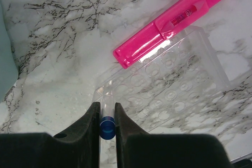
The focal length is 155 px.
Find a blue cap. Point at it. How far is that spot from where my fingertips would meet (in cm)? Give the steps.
Where the fingertips would meet: pixel (108, 106), depth ~ 14.9 cm
Blue cap: pixel (107, 125), depth ~ 11.6 cm
Forward = object depth - fingertip depth = 11.6 - 14.9 = -3.3 cm
Right of the fingertips ~ 0.1 cm
Down from the fingertips ~ 1.0 cm
Total distance = sqrt(forward**2 + right**2 + down**2) = sqrt((-3.3)**2 + 0.1**2 + 1.0**2) = 3.4 cm
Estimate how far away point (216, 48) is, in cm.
18.1
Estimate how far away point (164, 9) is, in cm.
16.3
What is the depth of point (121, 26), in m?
0.169
